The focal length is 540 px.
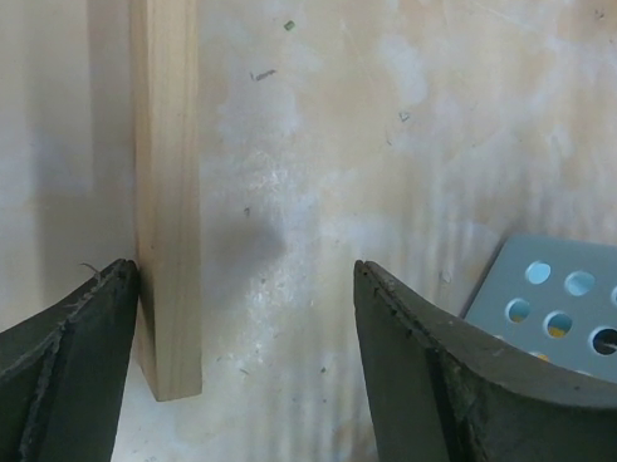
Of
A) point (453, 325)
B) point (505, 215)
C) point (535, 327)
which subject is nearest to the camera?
point (453, 325)

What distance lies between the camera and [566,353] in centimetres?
17.4

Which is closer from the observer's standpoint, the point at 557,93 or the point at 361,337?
the point at 361,337

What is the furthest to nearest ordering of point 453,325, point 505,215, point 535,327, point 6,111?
1. point 505,215
2. point 535,327
3. point 6,111
4. point 453,325

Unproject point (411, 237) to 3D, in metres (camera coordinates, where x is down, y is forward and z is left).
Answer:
(0.002, 0.196, -0.035)

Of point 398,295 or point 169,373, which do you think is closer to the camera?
point 398,295

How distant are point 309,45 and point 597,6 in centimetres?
12.8

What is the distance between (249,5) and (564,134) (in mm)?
138

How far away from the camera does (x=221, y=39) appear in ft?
0.496

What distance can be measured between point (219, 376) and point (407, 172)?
3.62 inches

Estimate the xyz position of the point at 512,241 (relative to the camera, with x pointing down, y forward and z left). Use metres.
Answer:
(0.004, 0.214, -0.075)

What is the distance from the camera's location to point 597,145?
0.233 meters

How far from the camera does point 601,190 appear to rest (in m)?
0.238

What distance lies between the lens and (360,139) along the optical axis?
0.586ft

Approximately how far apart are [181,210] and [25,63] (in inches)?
2.14

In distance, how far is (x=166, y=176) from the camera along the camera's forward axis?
13.4cm

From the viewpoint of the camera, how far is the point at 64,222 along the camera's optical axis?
0.457 ft

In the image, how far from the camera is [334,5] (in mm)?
166

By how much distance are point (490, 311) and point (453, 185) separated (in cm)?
4.7

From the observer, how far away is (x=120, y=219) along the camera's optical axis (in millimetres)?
146

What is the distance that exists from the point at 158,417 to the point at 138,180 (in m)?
0.072

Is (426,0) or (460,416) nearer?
(460,416)

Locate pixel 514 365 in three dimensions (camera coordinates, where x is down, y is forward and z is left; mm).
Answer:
(20, 84, -30)
